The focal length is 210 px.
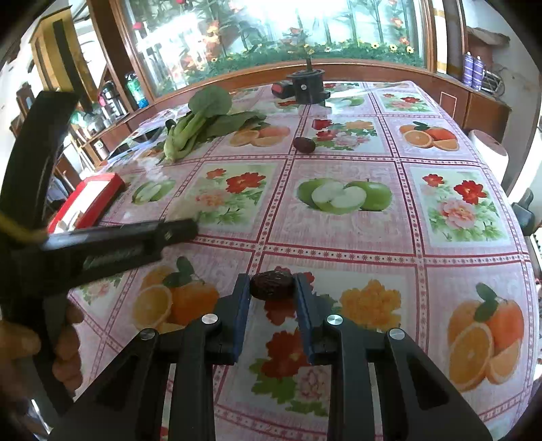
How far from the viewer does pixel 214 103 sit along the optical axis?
32.2 centimetres

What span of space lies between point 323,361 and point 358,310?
58mm

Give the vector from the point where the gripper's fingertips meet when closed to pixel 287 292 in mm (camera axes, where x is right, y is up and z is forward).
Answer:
(9, -1, -16)

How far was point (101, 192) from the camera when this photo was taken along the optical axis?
0.789 feet

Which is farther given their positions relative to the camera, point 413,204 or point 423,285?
point 413,204

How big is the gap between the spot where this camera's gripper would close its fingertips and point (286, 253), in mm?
29

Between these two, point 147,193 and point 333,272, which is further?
point 147,193

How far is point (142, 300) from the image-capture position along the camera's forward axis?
14.9 cm

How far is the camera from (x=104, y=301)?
0.153 meters

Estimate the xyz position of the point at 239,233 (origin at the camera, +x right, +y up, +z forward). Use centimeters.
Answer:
(-2.5, -0.6, 17.1)

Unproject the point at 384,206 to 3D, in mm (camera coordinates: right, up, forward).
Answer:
(96, 17, 154)

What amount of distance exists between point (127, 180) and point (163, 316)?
0.283m

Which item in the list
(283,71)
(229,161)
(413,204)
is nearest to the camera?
(413,204)

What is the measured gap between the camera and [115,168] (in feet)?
1.229

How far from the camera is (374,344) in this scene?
0.063 m

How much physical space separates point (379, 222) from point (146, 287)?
20.3cm

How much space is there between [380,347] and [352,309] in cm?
5.3

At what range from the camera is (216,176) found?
0.758 feet

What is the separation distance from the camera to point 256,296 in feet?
0.384

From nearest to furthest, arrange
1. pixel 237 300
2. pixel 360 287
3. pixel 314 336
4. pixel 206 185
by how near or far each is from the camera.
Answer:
pixel 314 336
pixel 237 300
pixel 360 287
pixel 206 185

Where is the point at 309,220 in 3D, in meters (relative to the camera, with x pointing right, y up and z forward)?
(0.032, 0.005, 0.164)

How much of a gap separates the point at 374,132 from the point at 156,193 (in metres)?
0.294

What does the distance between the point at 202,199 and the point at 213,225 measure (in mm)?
44

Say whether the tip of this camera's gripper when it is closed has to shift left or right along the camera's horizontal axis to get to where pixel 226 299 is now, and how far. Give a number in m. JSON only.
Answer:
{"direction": "left", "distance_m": 0.022}

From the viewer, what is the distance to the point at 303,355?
0.341 feet

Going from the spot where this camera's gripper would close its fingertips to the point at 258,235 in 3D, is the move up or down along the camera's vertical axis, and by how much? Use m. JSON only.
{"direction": "up", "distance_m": 0.029}

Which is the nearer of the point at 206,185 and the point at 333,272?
the point at 333,272
